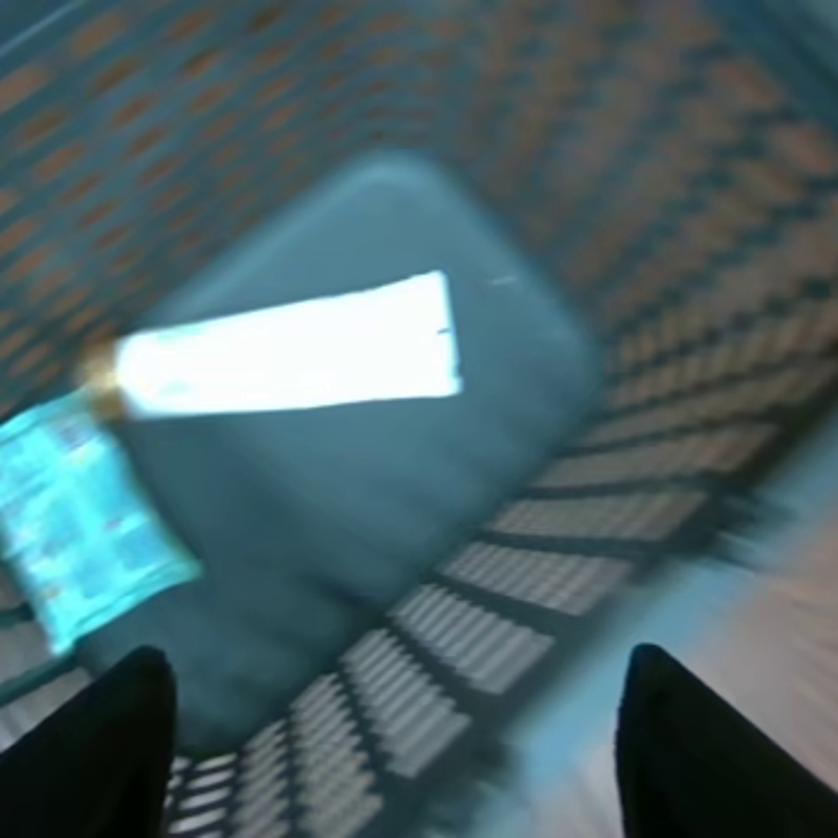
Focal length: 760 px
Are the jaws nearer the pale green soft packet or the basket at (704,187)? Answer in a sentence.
Considering the pale green soft packet and the basket, the one nearest the gripper tips turns out to be the basket.
